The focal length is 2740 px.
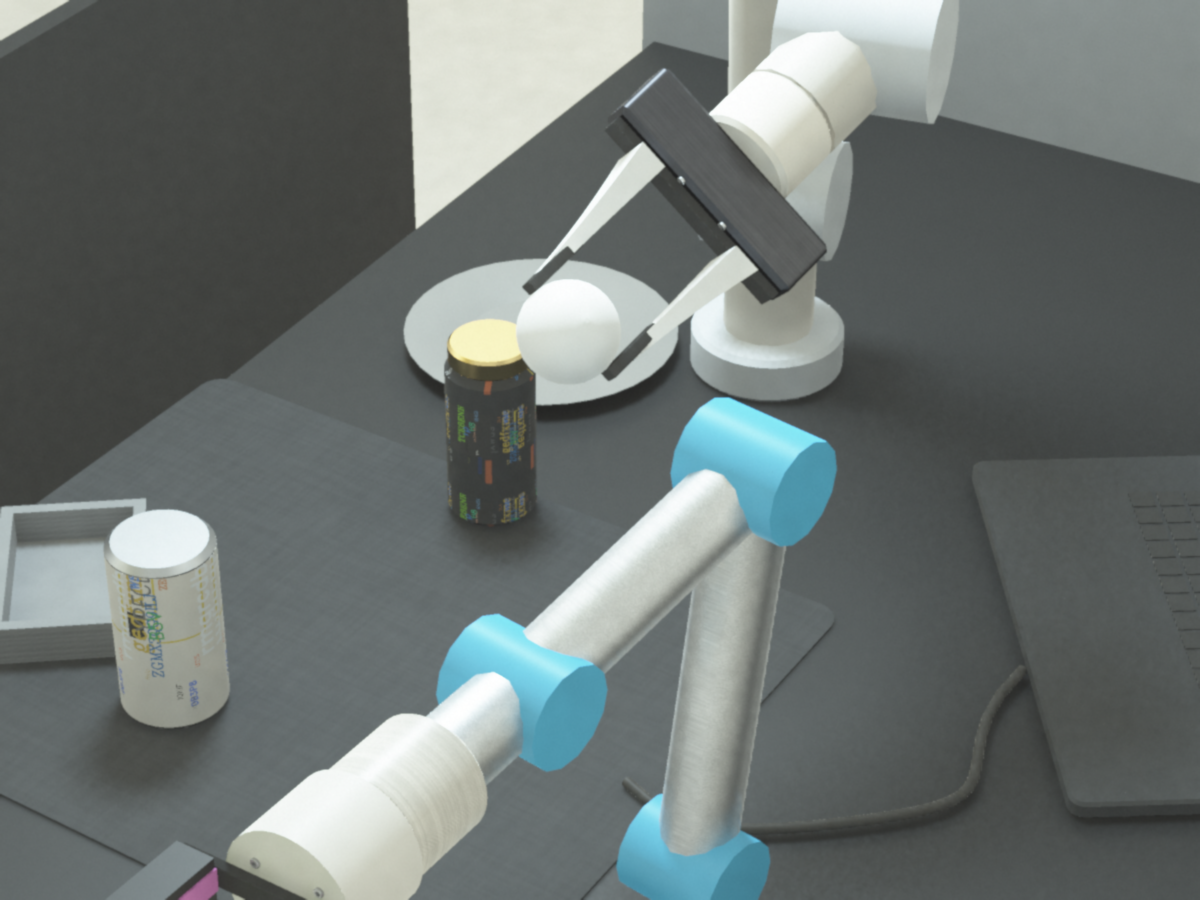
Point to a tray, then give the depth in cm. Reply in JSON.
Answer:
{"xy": [57, 580], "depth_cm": 177.6}

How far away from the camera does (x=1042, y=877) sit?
5.124 ft

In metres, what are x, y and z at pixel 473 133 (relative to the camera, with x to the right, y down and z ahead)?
(-0.169, -0.422, 3.654)

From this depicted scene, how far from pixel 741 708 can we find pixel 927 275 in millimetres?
812

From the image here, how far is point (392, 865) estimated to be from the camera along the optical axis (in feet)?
3.82

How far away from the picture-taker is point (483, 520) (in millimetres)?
1824

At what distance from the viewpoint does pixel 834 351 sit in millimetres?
1965

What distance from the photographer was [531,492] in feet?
6.00

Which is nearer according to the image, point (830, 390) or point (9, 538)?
point (9, 538)

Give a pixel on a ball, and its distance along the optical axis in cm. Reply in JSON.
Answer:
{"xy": [568, 332], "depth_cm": 145.6}

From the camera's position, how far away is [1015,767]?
1.64 metres

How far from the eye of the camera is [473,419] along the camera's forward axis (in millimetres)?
1779

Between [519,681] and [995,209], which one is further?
[995,209]

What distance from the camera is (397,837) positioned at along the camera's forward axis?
1.17m

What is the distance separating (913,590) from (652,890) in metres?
0.43

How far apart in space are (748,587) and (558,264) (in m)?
0.25

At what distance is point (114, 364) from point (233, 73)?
0.27 metres

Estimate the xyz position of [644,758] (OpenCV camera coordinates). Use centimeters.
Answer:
(2.7, 18.5, 164.1)

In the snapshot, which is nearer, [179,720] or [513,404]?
[179,720]
